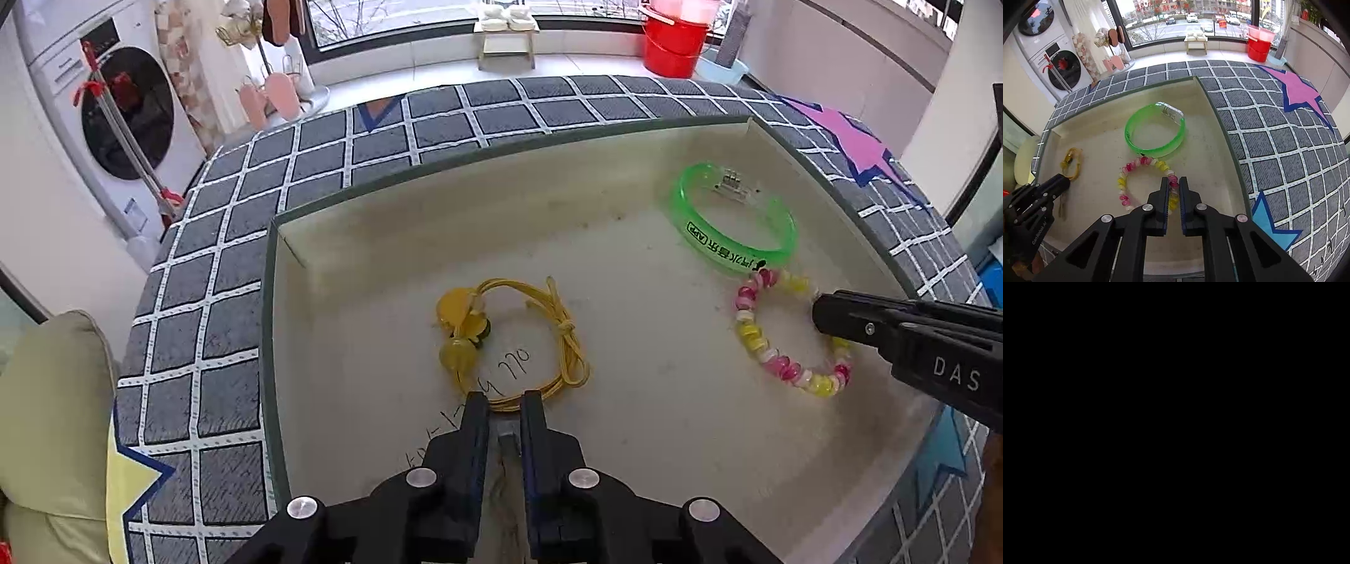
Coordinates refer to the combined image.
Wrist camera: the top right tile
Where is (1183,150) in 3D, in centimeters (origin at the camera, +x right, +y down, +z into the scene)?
(1.2, 0.3, 14.7)

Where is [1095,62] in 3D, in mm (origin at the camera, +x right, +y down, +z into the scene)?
(-1031, -1139, 1281)

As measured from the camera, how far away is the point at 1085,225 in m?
0.119

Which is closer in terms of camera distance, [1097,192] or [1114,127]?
[1097,192]

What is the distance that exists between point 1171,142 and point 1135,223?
0.093 m

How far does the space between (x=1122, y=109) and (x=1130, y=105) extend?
14mm

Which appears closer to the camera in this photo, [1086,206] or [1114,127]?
[1086,206]

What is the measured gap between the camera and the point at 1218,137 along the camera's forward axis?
0.131 meters

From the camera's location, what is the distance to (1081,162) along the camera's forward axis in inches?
6.34

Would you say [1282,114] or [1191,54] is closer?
[1282,114]

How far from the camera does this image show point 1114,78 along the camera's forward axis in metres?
0.255

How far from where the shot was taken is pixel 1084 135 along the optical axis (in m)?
0.186

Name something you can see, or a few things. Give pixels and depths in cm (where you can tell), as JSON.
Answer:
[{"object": "tray floor", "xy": [1100, 152], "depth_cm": 16.3}, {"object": "bead bracelet", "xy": [1141, 180]}, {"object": "checked tabletop", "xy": [1274, 130], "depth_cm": 14.0}, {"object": "green bangle", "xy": [1154, 132]}]

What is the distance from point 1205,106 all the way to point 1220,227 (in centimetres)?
13.1

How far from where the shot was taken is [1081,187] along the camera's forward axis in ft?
0.469

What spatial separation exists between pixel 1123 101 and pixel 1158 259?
199mm

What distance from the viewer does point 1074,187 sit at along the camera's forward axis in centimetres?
14.5

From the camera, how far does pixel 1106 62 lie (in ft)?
4.012
